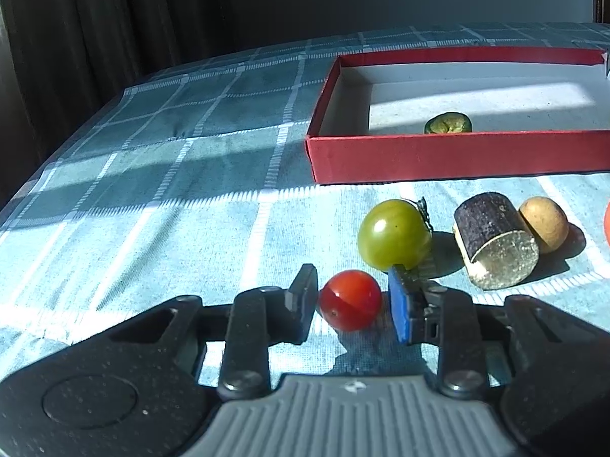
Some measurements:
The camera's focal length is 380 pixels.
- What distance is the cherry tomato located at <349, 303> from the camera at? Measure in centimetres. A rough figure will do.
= 13
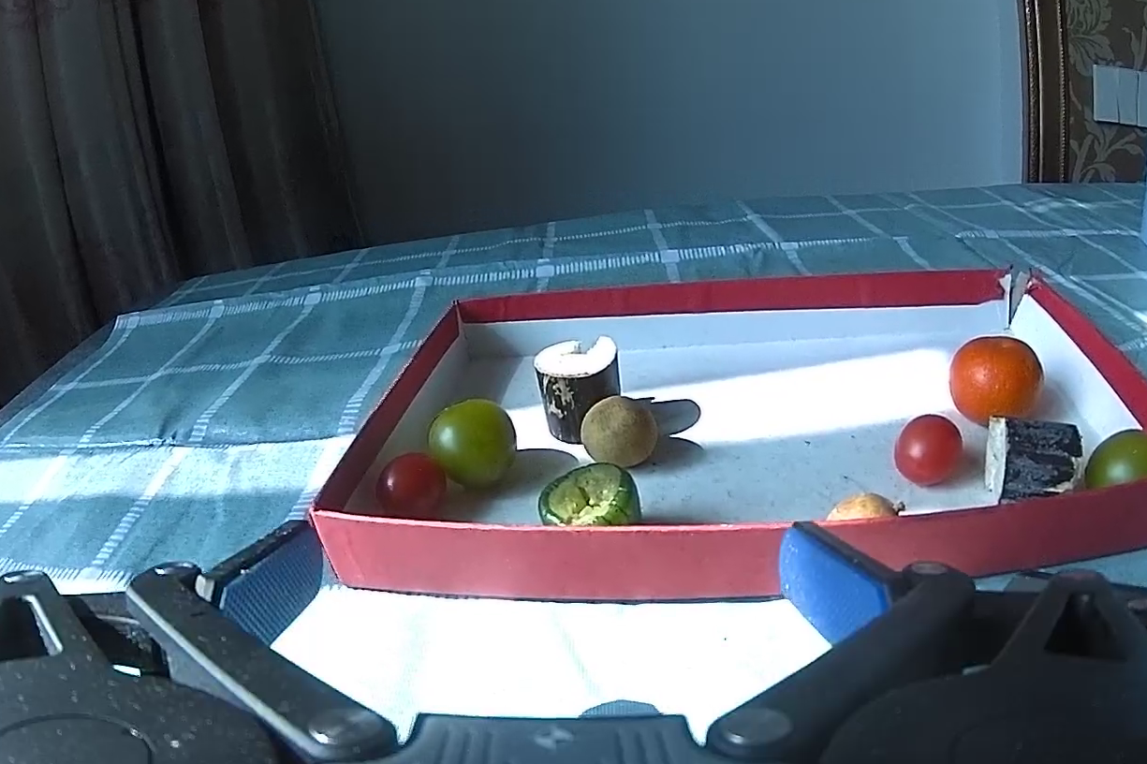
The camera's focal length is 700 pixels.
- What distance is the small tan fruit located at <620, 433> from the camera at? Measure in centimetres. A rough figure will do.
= 26
